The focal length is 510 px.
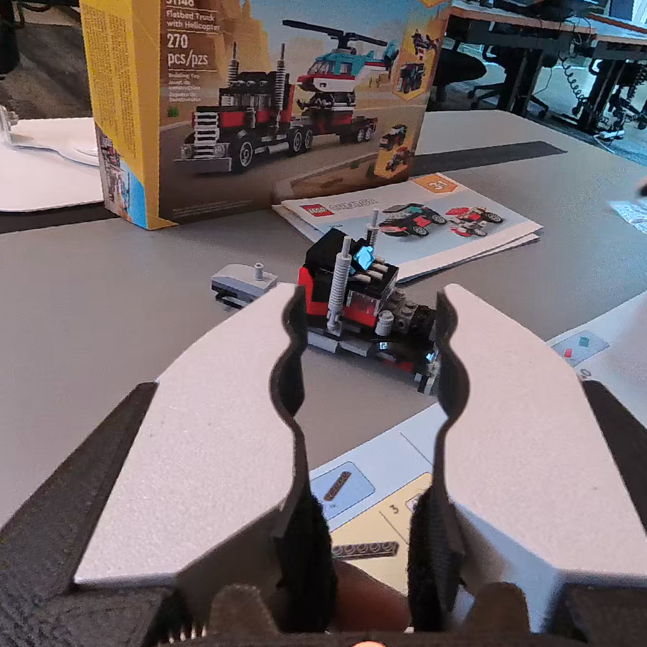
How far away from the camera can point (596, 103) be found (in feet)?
12.234

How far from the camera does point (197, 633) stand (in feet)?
0.222

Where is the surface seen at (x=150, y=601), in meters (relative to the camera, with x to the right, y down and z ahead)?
(-0.020, 0.033, 0.061)

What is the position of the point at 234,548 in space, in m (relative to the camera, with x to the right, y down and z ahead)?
(-0.011, 0.029, 0.067)

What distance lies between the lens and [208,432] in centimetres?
8.4

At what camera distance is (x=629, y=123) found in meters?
4.368

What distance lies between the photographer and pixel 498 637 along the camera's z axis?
50 millimetres

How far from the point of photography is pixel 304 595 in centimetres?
16.4

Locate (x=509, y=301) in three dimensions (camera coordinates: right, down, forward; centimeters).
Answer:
(13.0, -1.5, 33.7)

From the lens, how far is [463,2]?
7.825ft

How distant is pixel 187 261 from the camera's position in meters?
0.322

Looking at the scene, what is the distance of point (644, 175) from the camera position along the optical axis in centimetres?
65.7
